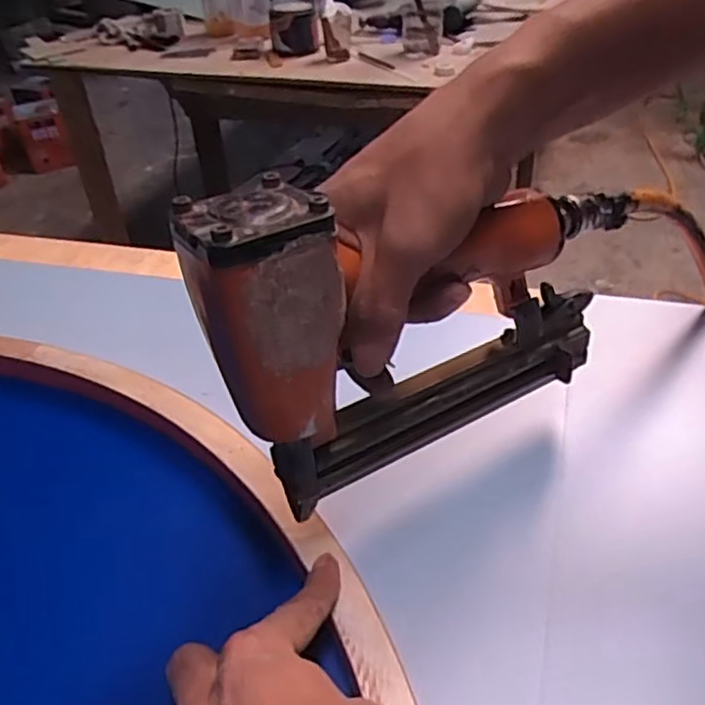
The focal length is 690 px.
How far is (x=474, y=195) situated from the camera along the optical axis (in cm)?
30.0

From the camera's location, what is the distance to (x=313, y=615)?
1.022 feet

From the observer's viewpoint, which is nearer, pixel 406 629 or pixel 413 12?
pixel 406 629

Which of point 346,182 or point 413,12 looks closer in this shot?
point 346,182

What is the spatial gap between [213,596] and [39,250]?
0.41m

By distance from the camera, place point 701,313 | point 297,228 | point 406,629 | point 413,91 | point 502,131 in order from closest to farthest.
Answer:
point 297,228
point 502,131
point 406,629
point 701,313
point 413,91

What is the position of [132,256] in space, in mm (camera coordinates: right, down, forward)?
(-209, -92, 654)

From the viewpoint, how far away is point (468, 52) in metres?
1.58

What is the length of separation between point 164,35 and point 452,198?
162.9 centimetres

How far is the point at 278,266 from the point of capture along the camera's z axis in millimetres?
266

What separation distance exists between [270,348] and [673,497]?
0.31m

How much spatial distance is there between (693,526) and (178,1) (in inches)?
77.70

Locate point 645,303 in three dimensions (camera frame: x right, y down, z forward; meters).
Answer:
(0.234, -0.039, 0.551)

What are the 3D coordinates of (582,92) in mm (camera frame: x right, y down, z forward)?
(106, -120, 318)

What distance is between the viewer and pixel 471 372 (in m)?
0.39

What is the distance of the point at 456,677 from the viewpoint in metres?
0.36

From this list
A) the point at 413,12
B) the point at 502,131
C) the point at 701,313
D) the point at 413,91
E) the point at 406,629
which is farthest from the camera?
the point at 413,12

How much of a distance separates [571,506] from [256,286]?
280 millimetres

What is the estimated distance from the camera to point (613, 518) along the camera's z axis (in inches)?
17.54

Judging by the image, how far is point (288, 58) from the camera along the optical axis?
151.6 centimetres

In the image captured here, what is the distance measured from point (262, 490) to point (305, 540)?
0.04m

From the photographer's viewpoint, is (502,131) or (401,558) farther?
(401,558)

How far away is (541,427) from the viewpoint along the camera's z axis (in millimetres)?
462
